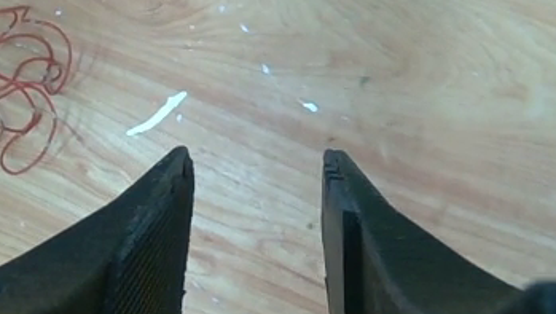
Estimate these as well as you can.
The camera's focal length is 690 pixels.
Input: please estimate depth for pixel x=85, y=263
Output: Roughly 8.7 cm.
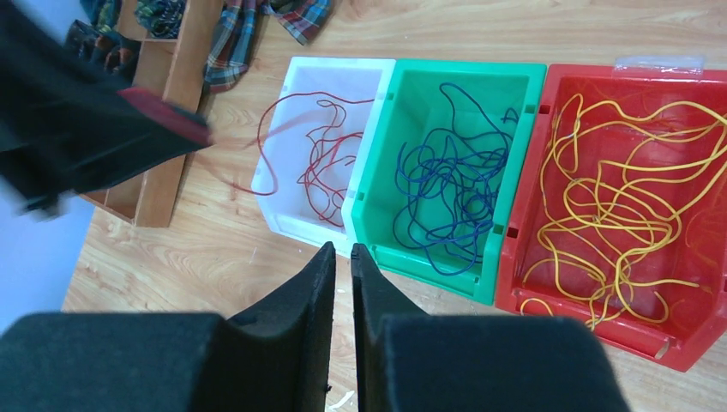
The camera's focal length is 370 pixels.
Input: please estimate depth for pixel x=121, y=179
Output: Roughly 22.8 cm.
